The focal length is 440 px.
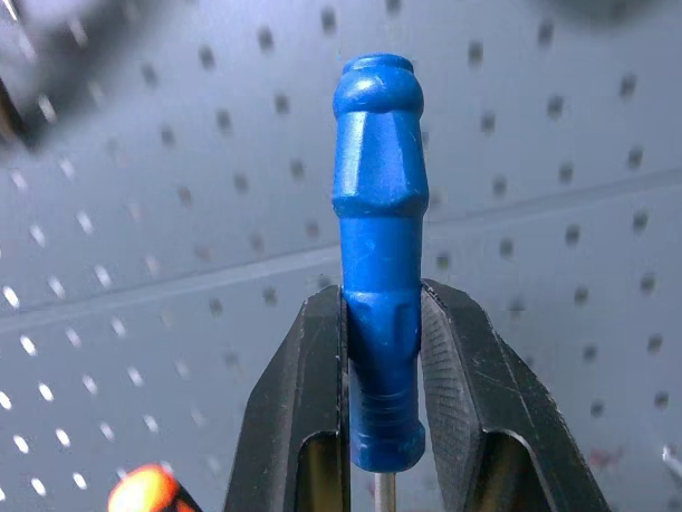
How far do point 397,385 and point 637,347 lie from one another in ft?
0.476

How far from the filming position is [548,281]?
182 millimetres

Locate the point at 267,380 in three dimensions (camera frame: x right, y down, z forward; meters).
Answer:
(-0.012, 0.020, 0.071)

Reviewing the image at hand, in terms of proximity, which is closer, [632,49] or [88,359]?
[632,49]

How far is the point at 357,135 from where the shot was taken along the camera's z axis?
91 mm

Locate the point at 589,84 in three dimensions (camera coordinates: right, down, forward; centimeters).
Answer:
(9.4, -6.5, 16.6)

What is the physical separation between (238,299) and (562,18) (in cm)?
17.1

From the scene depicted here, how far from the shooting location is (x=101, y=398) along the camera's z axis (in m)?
0.214

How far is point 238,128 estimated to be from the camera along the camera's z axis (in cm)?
18.1

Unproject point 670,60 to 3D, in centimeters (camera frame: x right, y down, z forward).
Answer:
(12.2, -7.2, 16.1)

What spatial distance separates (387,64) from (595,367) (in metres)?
0.164

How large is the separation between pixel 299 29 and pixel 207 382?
0.160 meters

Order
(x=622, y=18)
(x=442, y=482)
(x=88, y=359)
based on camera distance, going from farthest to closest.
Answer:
1. (x=88, y=359)
2. (x=622, y=18)
3. (x=442, y=482)

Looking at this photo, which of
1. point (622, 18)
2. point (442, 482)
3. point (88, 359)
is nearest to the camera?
point (442, 482)

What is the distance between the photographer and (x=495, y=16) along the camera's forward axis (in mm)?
164

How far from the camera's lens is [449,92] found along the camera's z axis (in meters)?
0.171

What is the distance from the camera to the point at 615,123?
168 millimetres

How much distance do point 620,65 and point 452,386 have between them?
0.158 m

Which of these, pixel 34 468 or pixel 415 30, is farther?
pixel 34 468

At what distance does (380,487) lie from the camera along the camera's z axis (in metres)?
0.109

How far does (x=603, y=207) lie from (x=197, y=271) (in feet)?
0.567

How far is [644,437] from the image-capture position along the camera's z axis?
0.634ft

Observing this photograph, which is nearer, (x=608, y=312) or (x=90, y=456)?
(x=608, y=312)
